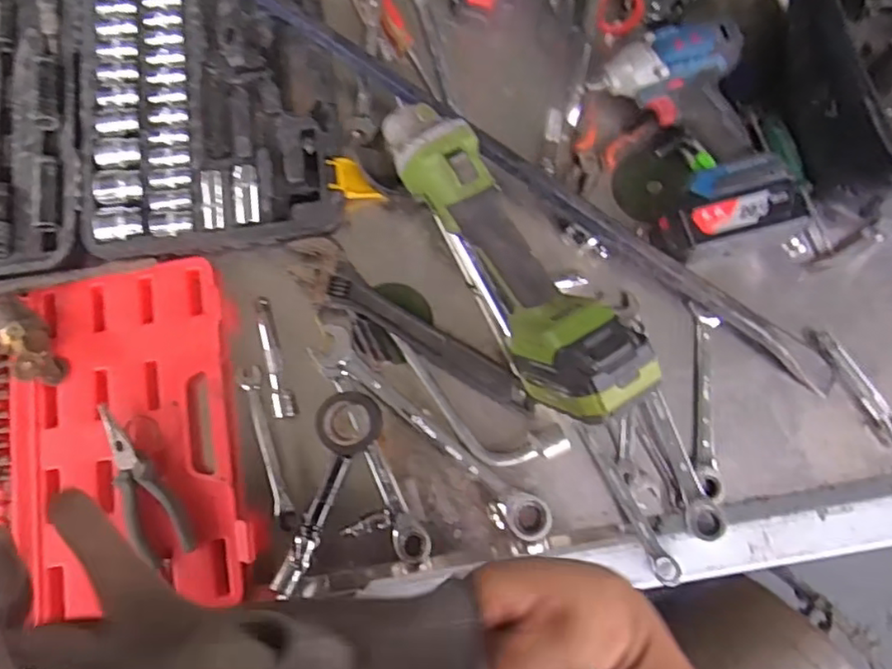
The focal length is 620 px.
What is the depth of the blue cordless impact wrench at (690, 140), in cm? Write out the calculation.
Edges: (649, 31), (748, 243)
Real size across the line of sight: about 21.6 cm
Size in the image = sqrt((748 - 649)^2 + (243 - 31)^2) = 234 px
Distance from the camera = focal length * real size / size in the image = 620 * 21.6 / 234 = 57.2 cm
